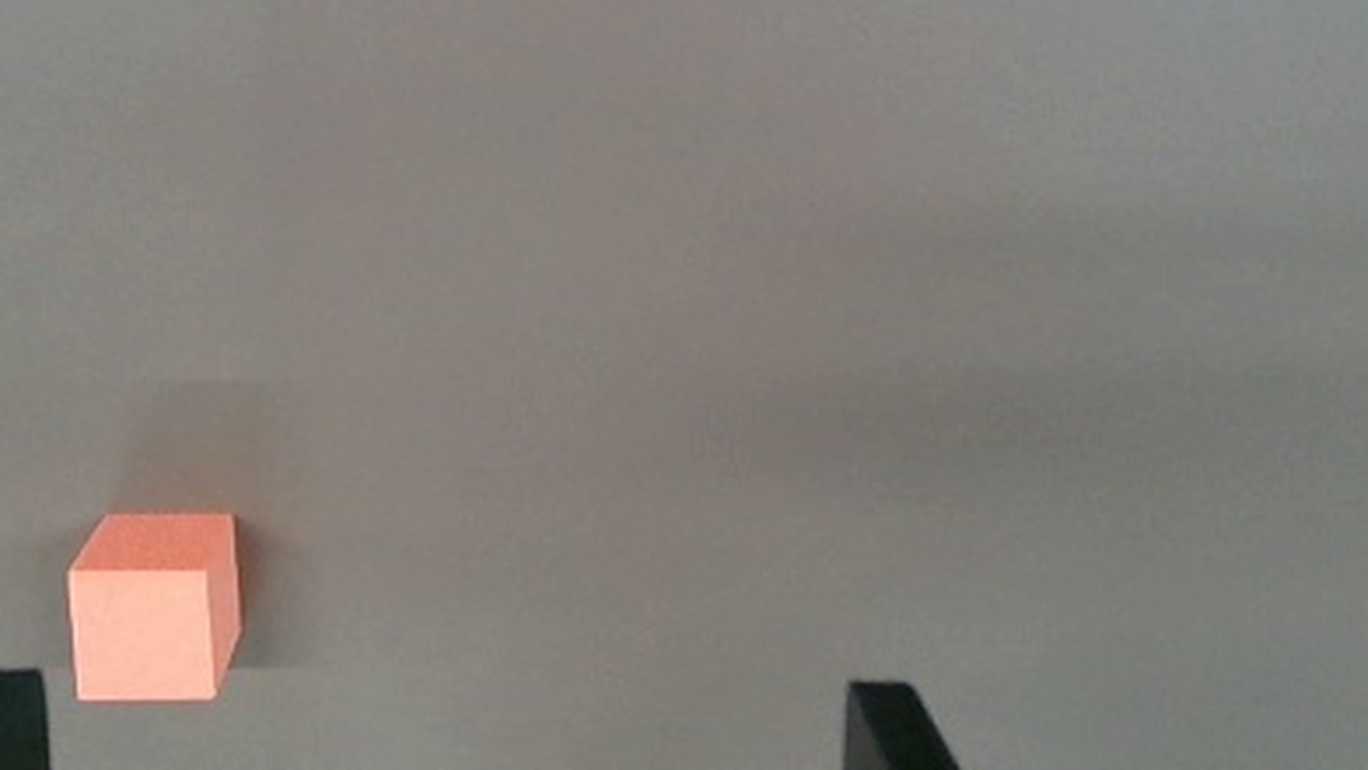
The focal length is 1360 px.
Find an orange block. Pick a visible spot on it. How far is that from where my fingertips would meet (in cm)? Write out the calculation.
Where the fingertips would meet: at (458, 705), depth ≈ 16.4 cm
Orange block: at (155, 575), depth ≈ 58.3 cm
Ahead = object depth - fingertip depth = 58.3 - 16.4 = 41.9 cm
Right of the fingertips ≈ -15.8 cm
Down from the fingertips ≈ 9.7 cm
Distance = sqrt(ahead^2 + right^2 + down^2) = sqrt(41.9^2 + (-15.8)^2 + 9.7^2) = 45.8 cm
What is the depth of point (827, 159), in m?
0.61
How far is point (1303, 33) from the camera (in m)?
0.60
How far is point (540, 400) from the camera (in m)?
0.63
